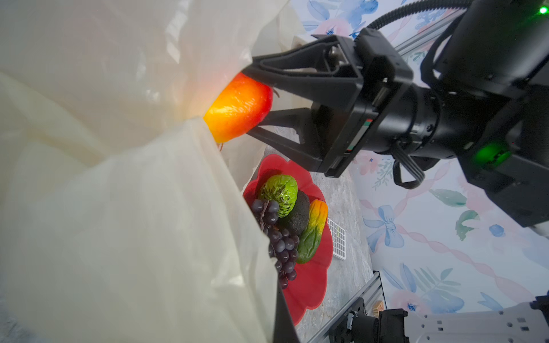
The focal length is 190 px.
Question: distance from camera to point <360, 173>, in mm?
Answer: 793 mm or so.

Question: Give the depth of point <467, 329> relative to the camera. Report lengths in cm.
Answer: The camera is 30.4 cm from point <467, 329>.

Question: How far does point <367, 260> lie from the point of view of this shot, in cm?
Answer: Roughly 66.6 cm from the viewpoint.

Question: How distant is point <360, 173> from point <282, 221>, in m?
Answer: Approximately 0.580 m.

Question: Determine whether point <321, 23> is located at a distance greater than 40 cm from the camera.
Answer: yes

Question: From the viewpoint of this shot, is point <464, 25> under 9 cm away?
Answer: no

